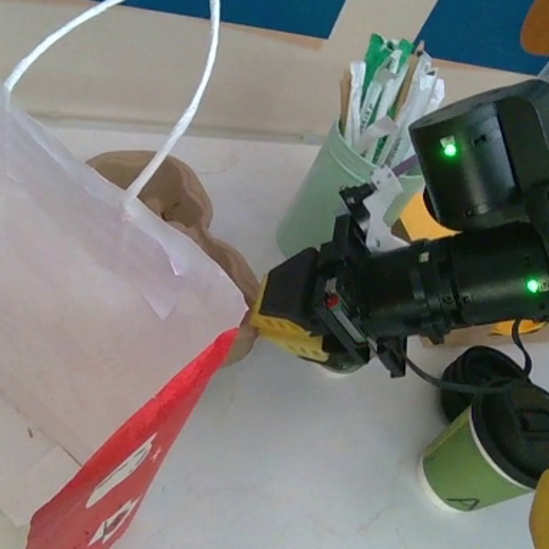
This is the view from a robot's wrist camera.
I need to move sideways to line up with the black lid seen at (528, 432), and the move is 209 mm to the right.
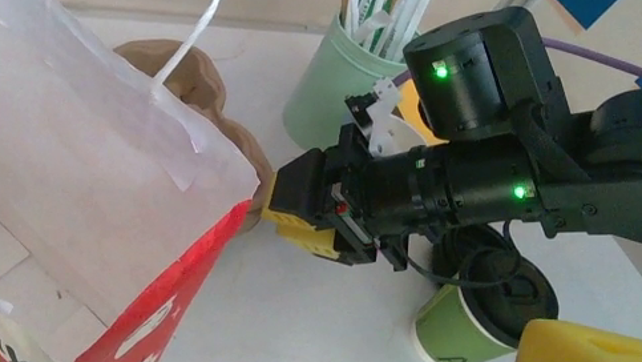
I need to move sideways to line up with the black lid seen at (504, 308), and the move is 202 mm to the right.
